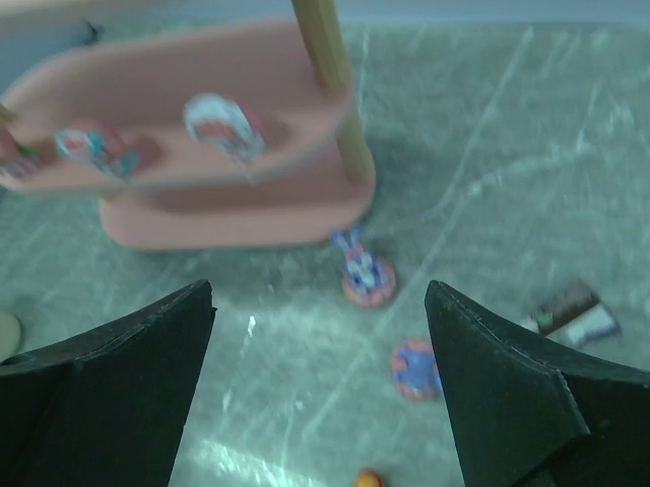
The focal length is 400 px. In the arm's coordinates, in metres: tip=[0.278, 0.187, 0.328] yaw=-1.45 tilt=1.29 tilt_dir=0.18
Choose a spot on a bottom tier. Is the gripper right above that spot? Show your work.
Bottom tier: pixel (291, 210)
Going straight down, the gripper lands at: (394, 369)
Error right in the picture ~ -0.116 m
Error up in the picture ~ 0.194 m
Picture right, in the arm's axes = (cos(yaw), sin(yaw)) = (cos(-1.45), sin(-1.45)) = (0.121, -0.993)
Picture up, in the arm's axes = (-sin(yaw), cos(yaw)) = (0.993, 0.121)
Move = error right * picture right + error up * picture up = -0.116 * (0.121, -0.993) + 0.194 * (0.993, 0.121) = (0.179, 0.139) m
Goal = tip + move = (0.278, 0.187) + (0.179, 0.139) = (0.457, 0.326) m
Length of the move = sqrt(0.179**2 + 0.139**2) = 0.227 m
Lined up (within 0.02 m)? 0.227 >= 0.02, so no
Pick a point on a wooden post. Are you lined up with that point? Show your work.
Wooden post: pixel (335, 65)
Going straight down, the gripper lands at: (394, 369)
Error right in the picture ~ -0.016 m
Error up in the picture ~ 0.223 m
Picture right, in the arm's axes = (cos(yaw), sin(yaw)) = (cos(-1.45), sin(-1.45)) = (0.121, -0.993)
Picture up, in the arm's axes = (-sin(yaw), cos(yaw)) = (0.993, 0.121)
Move = error right * picture right + error up * picture up = -0.016 * (0.121, -0.993) + 0.223 * (0.993, 0.121) = (0.220, 0.043) m
Goal = tip + move = (0.278, 0.187) + (0.220, 0.043) = (0.498, 0.230) m
Length of the move = sqrt(0.220**2 + 0.043**2) = 0.224 m
Lined up (within 0.02 m)? 0.224 >= 0.02, so no
